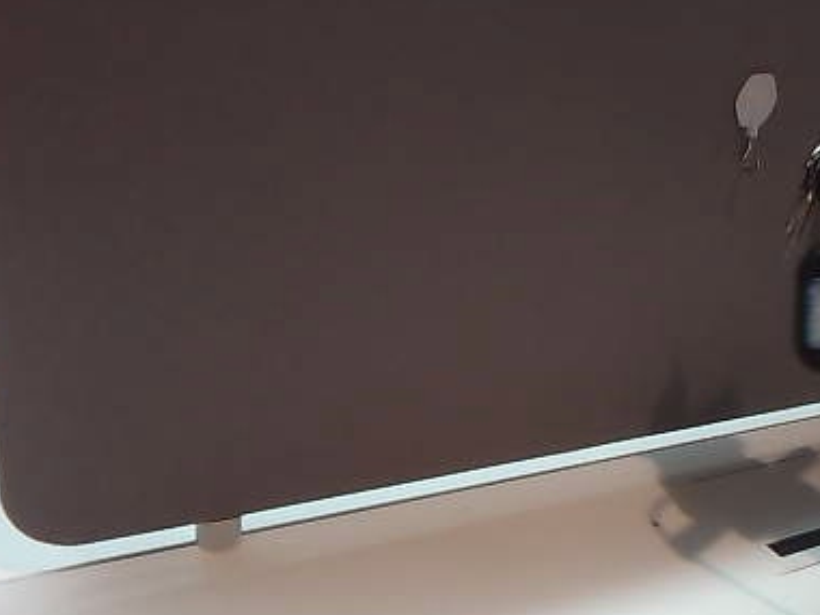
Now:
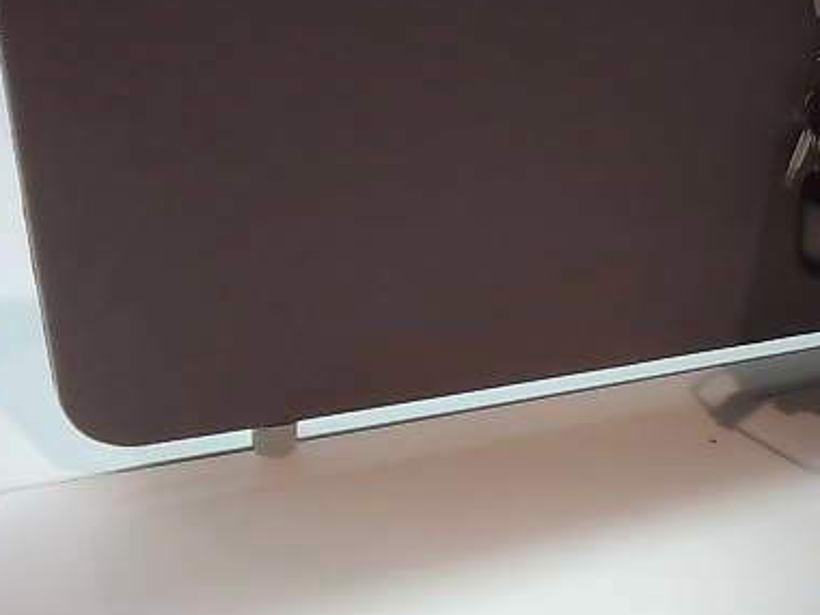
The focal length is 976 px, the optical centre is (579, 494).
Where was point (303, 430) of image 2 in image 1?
[248, 523]
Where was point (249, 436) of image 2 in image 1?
[193, 531]
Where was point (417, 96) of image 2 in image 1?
[361, 204]
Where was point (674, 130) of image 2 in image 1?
[608, 232]
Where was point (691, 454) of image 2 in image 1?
[635, 537]
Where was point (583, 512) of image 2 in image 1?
[530, 598]
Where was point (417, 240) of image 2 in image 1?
[362, 338]
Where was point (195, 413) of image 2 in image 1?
[140, 510]
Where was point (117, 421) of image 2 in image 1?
[60, 519]
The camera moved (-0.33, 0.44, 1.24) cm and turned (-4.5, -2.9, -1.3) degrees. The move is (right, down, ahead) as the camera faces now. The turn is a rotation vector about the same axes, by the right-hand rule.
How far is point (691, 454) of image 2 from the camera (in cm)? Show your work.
Same point in image 1: (635, 537)
Lens distortion: small
With the camera's turn undone = (635, 537) rotated by (4.5, 2.9, 1.3) degrees = (685, 462)
Parallax in y = 462 - 454 = 8 px, too small to triangulate
Depth by eye ≈ 61.3 cm
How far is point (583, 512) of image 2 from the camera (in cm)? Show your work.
Same point in image 1: (530, 598)
Lens distortion: small
With the camera's turn undone = (530, 598) rotated by (4.5, 2.9, 1.3) degrees = (578, 520)
Parallax in y = 520 - 512 = 8 px, too small to triangulate
Depth by eye ≈ 54.7 cm
